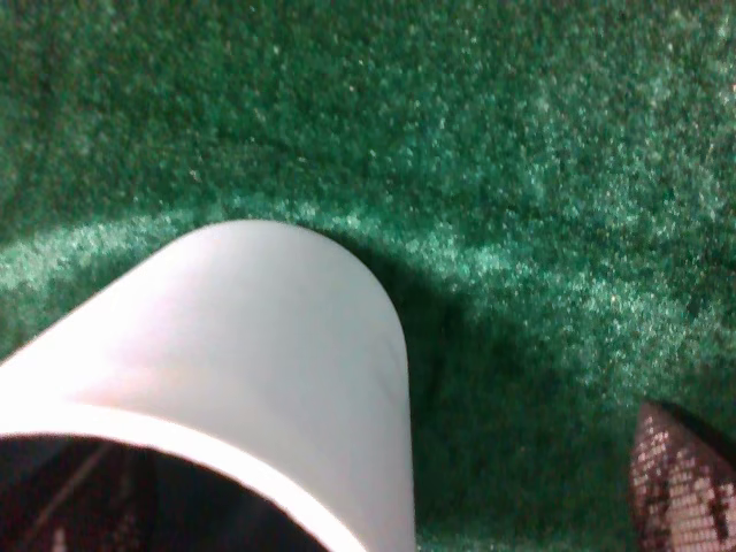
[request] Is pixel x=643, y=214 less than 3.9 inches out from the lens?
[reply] No
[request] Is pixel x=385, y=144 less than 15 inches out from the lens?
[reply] Yes
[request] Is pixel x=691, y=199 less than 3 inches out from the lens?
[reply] No
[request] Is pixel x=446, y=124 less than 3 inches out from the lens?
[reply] No
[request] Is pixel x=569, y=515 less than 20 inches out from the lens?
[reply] Yes
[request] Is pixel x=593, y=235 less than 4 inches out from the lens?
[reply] No
